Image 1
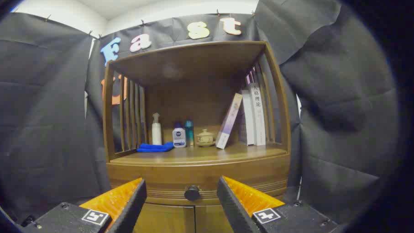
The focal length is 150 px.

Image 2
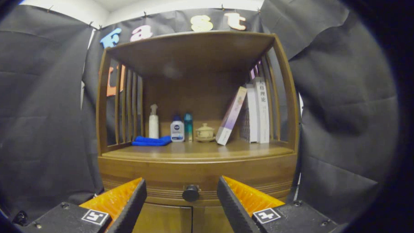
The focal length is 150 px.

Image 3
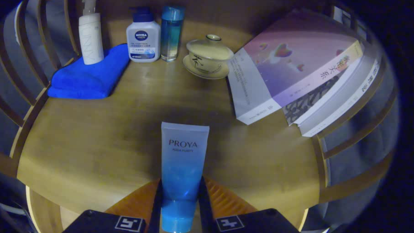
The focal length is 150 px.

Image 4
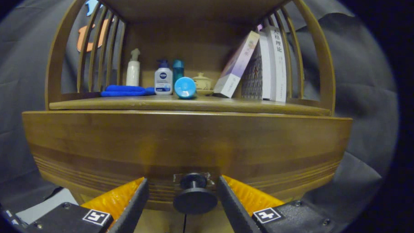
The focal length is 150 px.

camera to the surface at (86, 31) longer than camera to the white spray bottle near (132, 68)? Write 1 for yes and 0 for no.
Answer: 0
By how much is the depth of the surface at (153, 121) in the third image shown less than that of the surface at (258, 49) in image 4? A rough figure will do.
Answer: 7 in.
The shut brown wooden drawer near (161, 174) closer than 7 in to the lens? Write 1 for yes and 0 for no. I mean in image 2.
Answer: 0
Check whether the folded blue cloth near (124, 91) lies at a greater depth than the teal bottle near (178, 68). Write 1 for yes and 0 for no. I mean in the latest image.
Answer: 0
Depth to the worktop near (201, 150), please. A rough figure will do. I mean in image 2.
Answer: 17 in.
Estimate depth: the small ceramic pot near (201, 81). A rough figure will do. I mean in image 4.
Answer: 17 in.
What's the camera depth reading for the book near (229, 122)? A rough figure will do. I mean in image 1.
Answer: 21 in.
